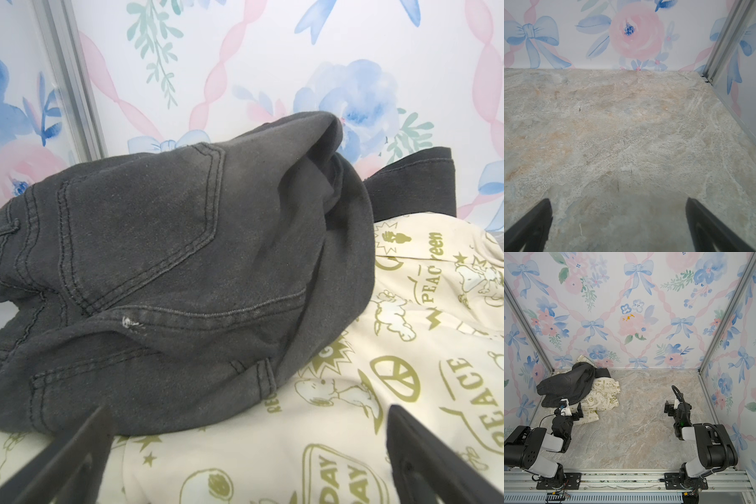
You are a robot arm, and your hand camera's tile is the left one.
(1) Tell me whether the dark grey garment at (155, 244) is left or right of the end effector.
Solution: left
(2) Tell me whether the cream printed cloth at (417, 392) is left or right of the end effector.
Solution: right
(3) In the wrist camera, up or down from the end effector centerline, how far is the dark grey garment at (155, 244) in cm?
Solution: 0.7cm up
